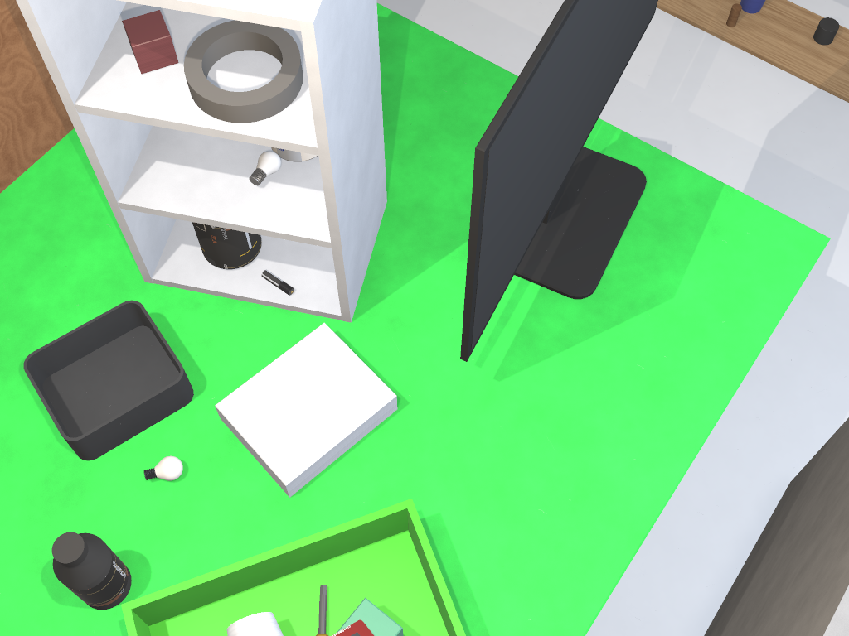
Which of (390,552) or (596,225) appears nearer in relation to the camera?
(390,552)

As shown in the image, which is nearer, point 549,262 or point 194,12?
point 194,12

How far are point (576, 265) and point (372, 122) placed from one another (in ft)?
1.04

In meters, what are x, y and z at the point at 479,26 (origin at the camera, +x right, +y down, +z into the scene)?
(0.128, -0.675, 2.351)

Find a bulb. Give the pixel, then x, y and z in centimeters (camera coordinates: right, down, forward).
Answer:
(265,166), at (-17.2, -16.4, 109.7)

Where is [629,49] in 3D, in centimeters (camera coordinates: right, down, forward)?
(25.5, -33.4, 125.9)

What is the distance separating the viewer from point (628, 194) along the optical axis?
1.30 metres

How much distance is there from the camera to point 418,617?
1.04m

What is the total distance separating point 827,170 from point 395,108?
46.30 inches

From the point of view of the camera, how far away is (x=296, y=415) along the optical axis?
3.667 ft

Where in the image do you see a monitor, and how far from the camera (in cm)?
(543, 160), 102.0 cm

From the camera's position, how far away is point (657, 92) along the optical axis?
2254mm

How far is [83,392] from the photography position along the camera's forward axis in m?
1.17

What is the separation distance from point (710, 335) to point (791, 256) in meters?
0.16

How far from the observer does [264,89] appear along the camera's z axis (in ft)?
3.08

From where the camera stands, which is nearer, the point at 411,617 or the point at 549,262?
the point at 411,617

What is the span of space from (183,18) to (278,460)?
46.7 centimetres

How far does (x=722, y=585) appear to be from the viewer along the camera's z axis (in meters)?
1.72

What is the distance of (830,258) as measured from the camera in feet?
6.69
